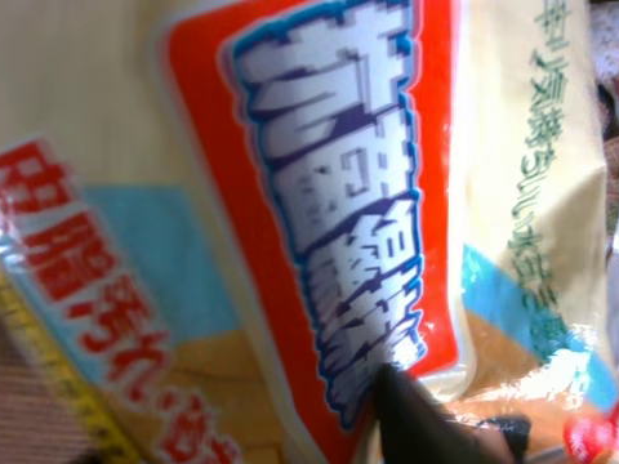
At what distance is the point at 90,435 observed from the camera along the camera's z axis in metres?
0.099

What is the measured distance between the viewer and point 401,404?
74 mm

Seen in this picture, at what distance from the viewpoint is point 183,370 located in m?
0.073

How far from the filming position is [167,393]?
0.238 feet

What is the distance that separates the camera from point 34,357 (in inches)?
3.50

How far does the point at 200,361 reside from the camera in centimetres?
7.3

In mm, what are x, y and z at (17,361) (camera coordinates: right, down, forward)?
(-64, 28, 88)

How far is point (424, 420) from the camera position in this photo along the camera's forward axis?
6.7cm

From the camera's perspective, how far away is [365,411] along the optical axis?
0.084m

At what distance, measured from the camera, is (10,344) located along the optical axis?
86 mm
